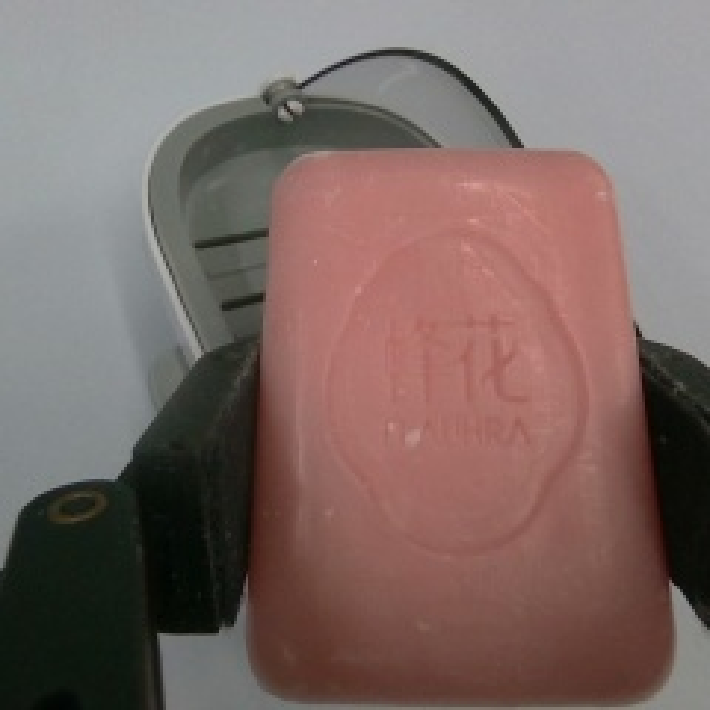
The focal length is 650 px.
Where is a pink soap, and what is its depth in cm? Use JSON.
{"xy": [462, 587], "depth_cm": 6.8}
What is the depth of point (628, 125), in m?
0.23
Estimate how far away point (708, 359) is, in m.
0.20
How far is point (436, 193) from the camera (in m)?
0.08
